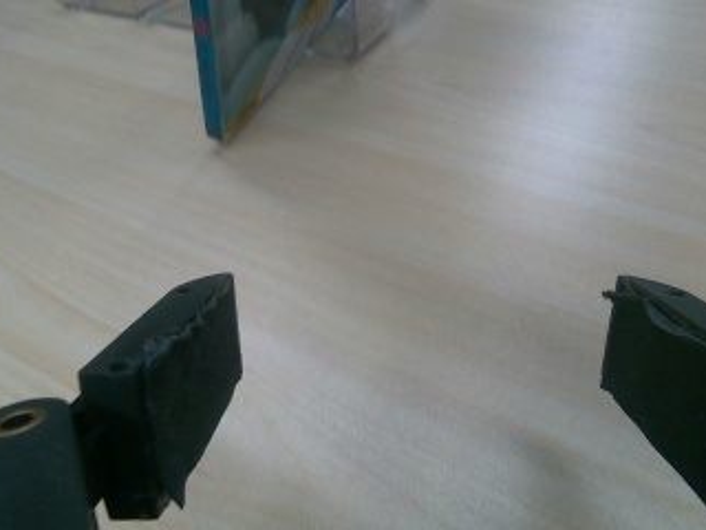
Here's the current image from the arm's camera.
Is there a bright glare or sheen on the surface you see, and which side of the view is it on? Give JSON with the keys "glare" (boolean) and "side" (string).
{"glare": true, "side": "right"}
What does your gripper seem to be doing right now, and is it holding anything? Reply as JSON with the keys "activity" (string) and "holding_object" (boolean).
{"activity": "open above or near a surface, perhaps about to approach an item", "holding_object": false}
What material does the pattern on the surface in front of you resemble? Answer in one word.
Wood
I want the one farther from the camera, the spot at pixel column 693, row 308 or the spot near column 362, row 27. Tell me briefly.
The spot near column 362, row 27, by depth.
